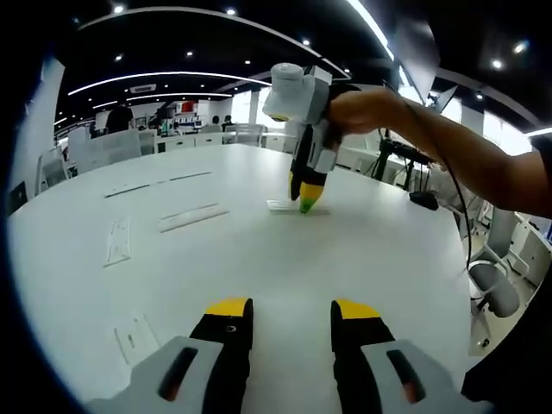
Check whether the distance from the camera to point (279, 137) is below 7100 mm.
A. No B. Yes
B. Yes
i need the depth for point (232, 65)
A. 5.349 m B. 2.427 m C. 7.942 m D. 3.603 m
D. 3.603 m
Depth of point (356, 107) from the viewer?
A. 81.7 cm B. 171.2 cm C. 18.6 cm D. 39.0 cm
C. 18.6 cm
